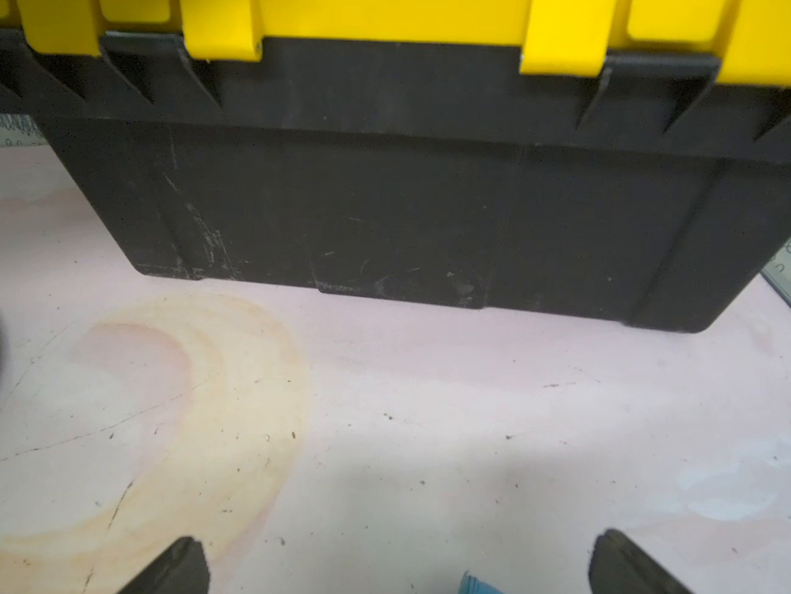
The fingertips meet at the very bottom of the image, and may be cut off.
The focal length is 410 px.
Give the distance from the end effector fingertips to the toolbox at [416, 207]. 131 mm
